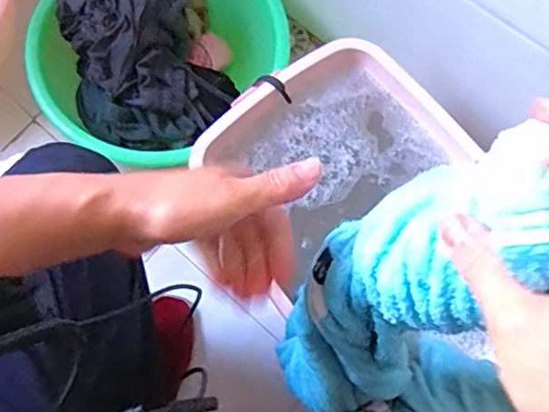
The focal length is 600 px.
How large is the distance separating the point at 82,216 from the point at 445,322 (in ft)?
0.645

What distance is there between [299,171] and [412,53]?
0.560 meters

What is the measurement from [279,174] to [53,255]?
0.136 meters

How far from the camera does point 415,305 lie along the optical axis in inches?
12.29

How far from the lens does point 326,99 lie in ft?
2.537

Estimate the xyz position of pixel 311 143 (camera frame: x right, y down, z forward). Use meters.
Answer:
(0.044, -0.079, 0.746)

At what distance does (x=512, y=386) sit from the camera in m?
0.231

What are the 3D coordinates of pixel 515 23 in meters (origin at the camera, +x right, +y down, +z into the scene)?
(0.288, -0.220, 0.728)

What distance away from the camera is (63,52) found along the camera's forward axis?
0.895 meters

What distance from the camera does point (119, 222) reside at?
33.0cm

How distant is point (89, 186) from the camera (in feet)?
1.085

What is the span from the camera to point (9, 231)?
12.23 inches

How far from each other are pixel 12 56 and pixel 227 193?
2.457ft

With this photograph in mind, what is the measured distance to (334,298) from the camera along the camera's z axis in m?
0.411

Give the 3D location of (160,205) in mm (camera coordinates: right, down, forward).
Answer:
(-64, -1, 331)

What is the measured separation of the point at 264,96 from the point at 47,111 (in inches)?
13.60

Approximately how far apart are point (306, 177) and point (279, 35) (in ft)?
1.830

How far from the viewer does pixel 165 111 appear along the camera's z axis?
83.8cm
